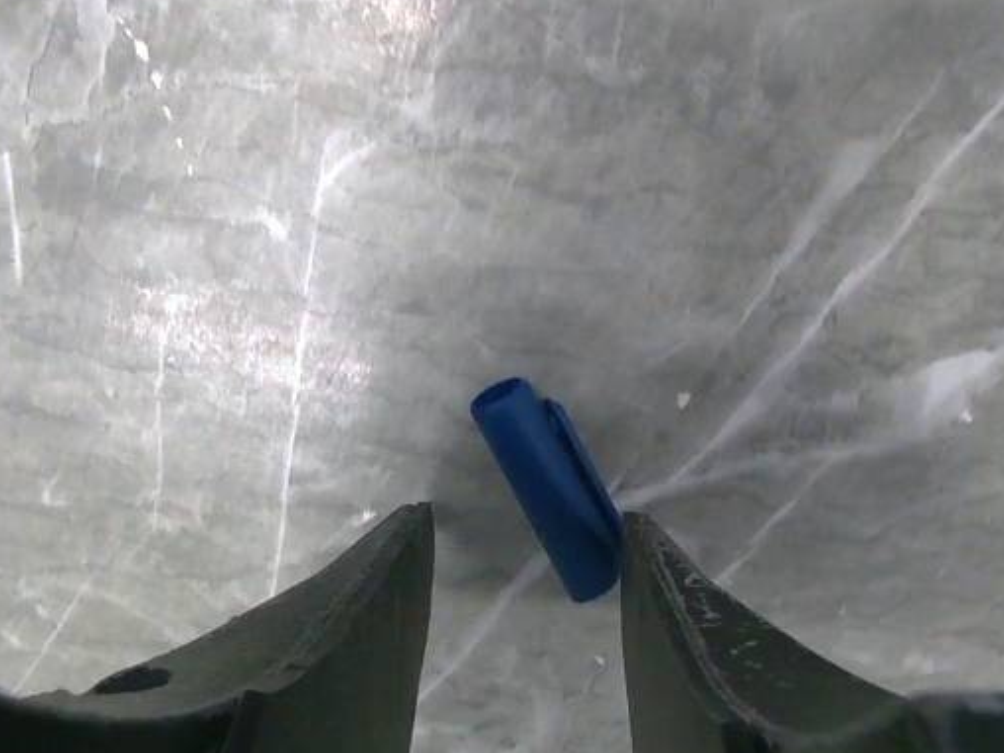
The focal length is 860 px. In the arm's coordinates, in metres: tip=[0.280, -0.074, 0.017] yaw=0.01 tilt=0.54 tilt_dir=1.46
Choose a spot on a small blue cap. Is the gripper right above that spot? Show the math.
Small blue cap: at (524, 425)
Where the gripper would land: (526, 523)
Offset right in the picture ≈ -0.001 m
Offset up in the picture ≈ 0.019 m
Picture right, in the arm's axes = (cos(yaw), sin(yaw)) = (cos(0.01), sin(0.01)) = (1.000, 0.010)
Picture up, in the arm's axes = (-sin(yaw), cos(yaw)) = (-0.010, 1.000)
Move = offset right × picture right + offset up × picture up = -0.001 × (1.000, 0.010) + 0.019 × (-0.010, 1.000) = (-0.001, 0.019) m
Target = tip + move = (0.280, -0.074) + (-0.001, 0.019) = (0.279, -0.055) m
Distance to move = √((-0.001)² + 0.019²) = 0.019 m
Lined up (within 0.02 m)? 0.019 < 0.02, so yes
